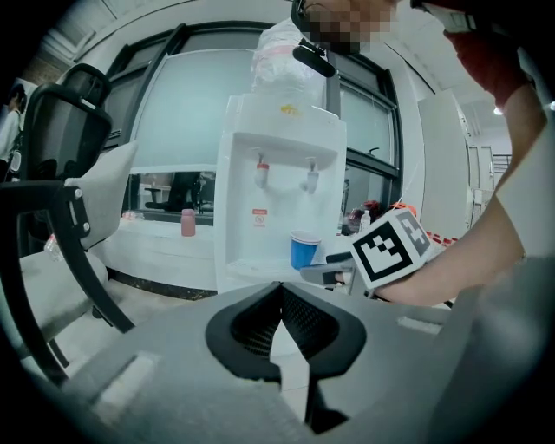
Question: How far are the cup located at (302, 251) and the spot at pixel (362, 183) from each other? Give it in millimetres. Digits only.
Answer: 1538

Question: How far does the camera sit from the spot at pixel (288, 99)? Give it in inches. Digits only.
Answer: 9.3

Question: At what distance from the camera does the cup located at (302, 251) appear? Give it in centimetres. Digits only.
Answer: 27.8

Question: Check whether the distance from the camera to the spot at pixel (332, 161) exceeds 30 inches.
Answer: no

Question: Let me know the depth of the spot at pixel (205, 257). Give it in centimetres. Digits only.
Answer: 59.3

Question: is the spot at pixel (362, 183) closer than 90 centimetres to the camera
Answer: no

